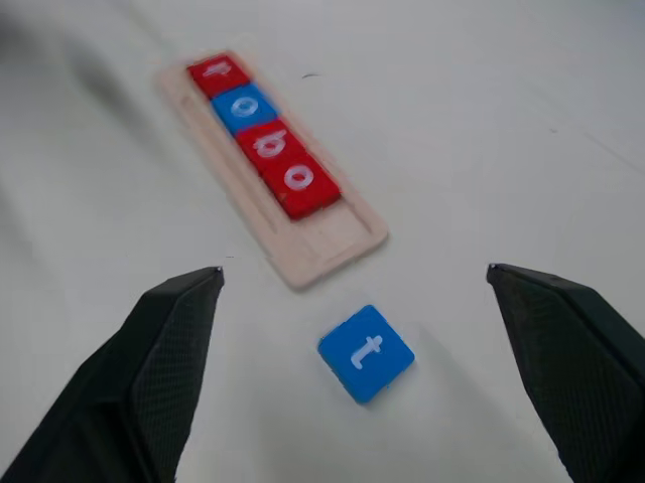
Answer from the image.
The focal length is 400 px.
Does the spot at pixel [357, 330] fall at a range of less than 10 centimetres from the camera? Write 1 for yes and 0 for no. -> 0
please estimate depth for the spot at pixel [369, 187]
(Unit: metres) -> About 0.227 metres
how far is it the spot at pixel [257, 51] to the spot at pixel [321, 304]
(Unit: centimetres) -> About 18.7 centimetres
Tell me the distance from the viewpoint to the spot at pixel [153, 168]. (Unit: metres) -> About 0.213 metres
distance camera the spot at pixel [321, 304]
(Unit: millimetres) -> About 187 millimetres
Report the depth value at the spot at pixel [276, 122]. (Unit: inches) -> About 9.1 inches
